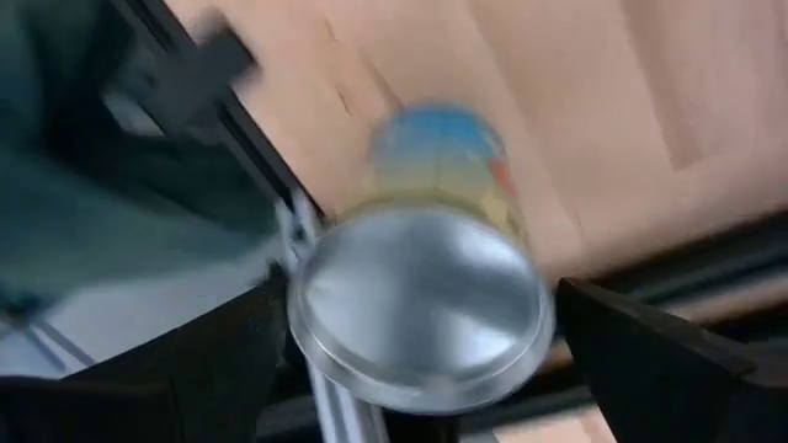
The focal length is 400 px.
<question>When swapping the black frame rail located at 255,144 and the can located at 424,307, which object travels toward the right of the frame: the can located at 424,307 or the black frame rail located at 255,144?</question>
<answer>the black frame rail</answer>
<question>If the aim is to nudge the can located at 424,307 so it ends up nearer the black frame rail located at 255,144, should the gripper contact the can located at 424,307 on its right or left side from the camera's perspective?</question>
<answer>right</answer>
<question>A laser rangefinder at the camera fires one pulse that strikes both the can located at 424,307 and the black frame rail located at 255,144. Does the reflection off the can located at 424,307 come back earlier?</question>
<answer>yes</answer>
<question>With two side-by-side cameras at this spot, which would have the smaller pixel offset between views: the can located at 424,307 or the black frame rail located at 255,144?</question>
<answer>the black frame rail</answer>
